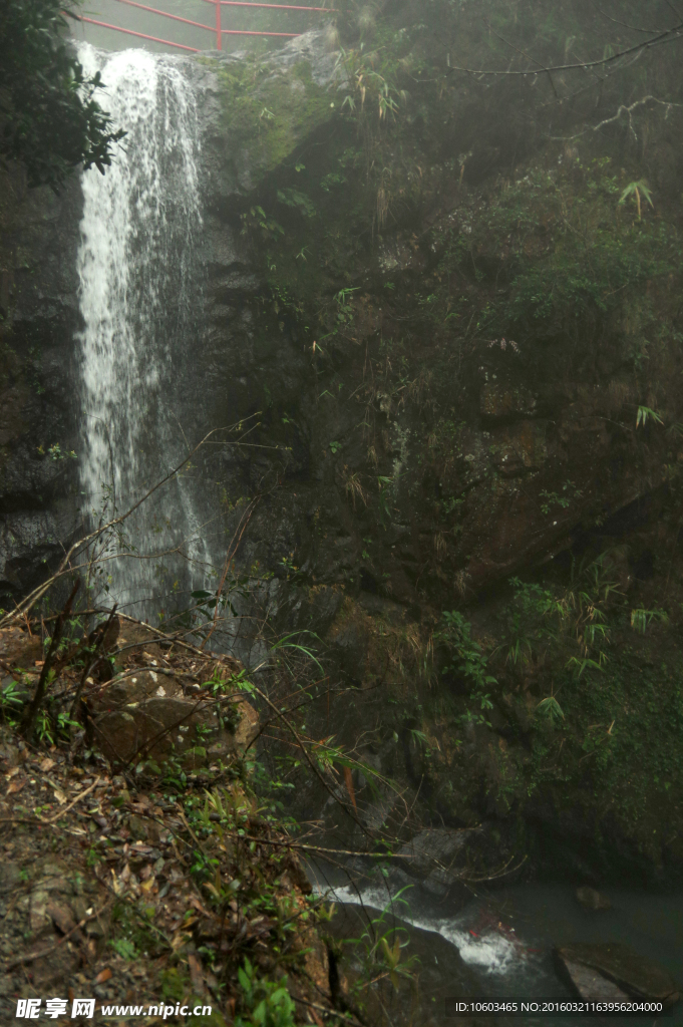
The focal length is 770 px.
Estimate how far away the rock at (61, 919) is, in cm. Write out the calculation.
Edges: (50, 902), (71, 930)
Actual span ~ 13.5 cm
Span in the image = sqrt((71 - 50)**2 + (930 - 902)**2) = 35 px
Distance = focal length * actual span / span in the image = 770 * 13.5 / 35 = 297.0 cm
